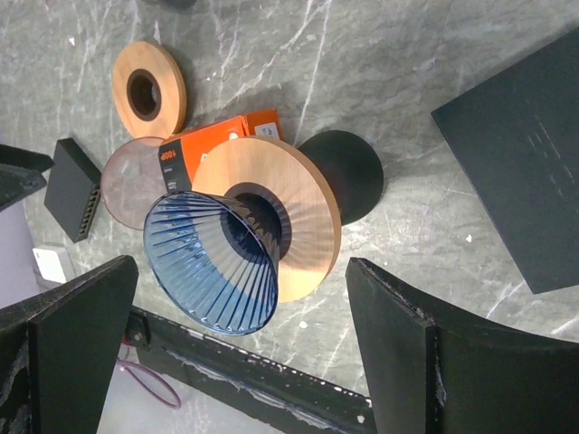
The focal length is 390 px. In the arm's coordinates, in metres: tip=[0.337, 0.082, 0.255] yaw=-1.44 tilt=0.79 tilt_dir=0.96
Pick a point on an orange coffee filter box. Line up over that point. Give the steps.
Orange coffee filter box: pixel (184, 149)
Where the gripper would land: (422, 154)
Error right in the image: about -0.226 m
Error up in the image: about -0.014 m
Image right, in the arm's axes = (cos(yaw), sin(yaw)) = (cos(-1.44), sin(-1.44)) = (0.130, -0.991)
Image up, in the arm's axes = (-sin(yaw), cos(yaw)) = (0.991, 0.130)
Move = error right * image right + error up * image up = -0.226 * (0.130, -0.991) + (-0.014) * (0.991, 0.130) = (-0.043, 0.222) m
Target = tip + move = (0.337, 0.082) + (-0.043, 0.222) = (0.294, 0.304) m
Distance to move = sqrt((-0.043)^2 + 0.222^2) = 0.226 m
Lined up before the move (within 0.02 m)? 0.226 >= 0.02, so no
